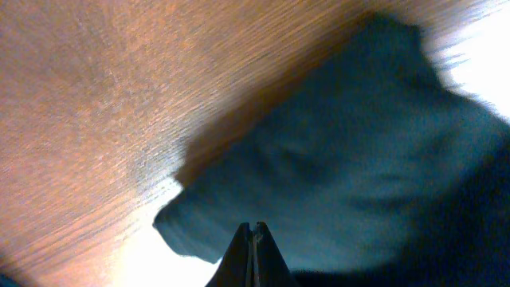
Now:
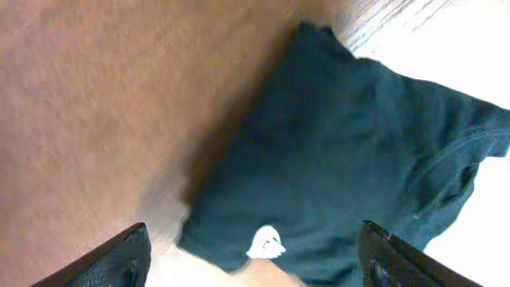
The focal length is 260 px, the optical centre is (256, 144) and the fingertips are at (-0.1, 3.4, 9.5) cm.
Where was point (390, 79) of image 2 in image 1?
[479, 134]
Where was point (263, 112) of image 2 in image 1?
[276, 129]
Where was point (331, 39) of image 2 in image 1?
[409, 50]
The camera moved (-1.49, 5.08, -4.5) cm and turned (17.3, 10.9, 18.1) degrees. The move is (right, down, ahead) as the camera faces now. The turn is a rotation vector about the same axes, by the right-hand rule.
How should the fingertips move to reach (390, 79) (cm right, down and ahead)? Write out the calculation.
In image 1: (479, 134)
Lens distortion: small
Without the rotation = (479, 134) rotated by (-17.3, -10.9, -18.1) degrees = (404, 155)
Parallax in y = 155 - 79 = 76 px
Pixels from centre = 155 - 144 = 11 px
Depth = (focal length * move down - pixels from centre * move ahead) / parallax = (260 * 5.08 - 11 * (-4.5)) / 76 = (1320.8 - (-49.5)) / 76 = 1370.3 / 76 = 18.0 cm
Right of the camera = (x - centre x) * depth / focal length = (390 - 256) * 18.0 / 260 = 9.3 cm
Down from the camera = (y - centre y) * depth / focal length = (79 - 144) * 18.0 / 260 = -4.5 cm
Offset = (right, down, depth) - fingertips = (9.3, -4.5, 18.0) - (-0.1, 3.4, 9.5) = (9.4, -7.9, 8.5) cm
Between the fingers? no
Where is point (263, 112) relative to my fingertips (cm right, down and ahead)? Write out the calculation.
In image 1: (276, 129)
Lens distortion: small
Without the rotation = (276, 129) rotated by (-17.3, -10.9, -18.1) degrees = (234, 210)
Parallax in y = 210 - 112 = 98 px
Pixels from centre = 210 - 144 = 66 px
Depth = (focal length * move down - pixels from centre * move ahead) / parallax = (260 * 5.08 - 66 * (-4.5)) / 98 = (1320.8 - (-297)) / 98 = 1617.8 / 98 = 16.5 cm
Right of the camera = (x - centre x) * depth / focal length = (263 - 256) * 16.5 / 260 = 0.4 cm
Down from the camera = (y - centre y) * depth / focal length = (112 - 144) * 16.5 / 260 = -2.0 cm
Offset = (right, down, depth) - fingertips = (0.4, -2.0, 16.5) - (-0.1, 3.4, 9.5) = (0.5, -5.4, 7.0) cm
Between the fingers? no
